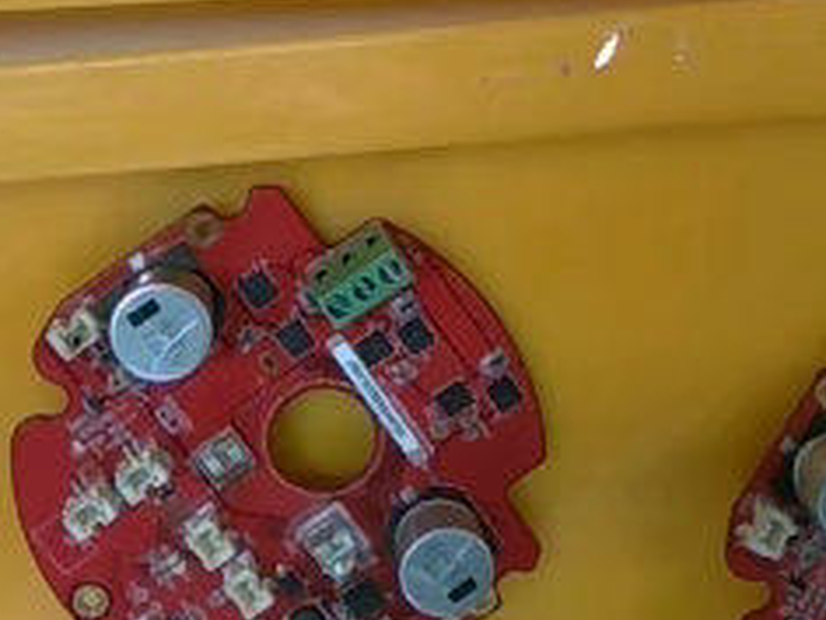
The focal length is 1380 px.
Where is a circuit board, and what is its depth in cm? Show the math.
Pixel: (162, 502)
Edges: (71, 610), (485, 303)
Apparent span = sqrt((485 - 71)^2 + (610 - 303)^2) = 515 px
Actual span ≈ 9.2 cm
Distance from the camera = focal length * actual span / apparent span = 1380 * 9.2 / 515 = 24.7 cm
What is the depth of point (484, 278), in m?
0.241
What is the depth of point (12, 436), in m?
0.247
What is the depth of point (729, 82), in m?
0.167
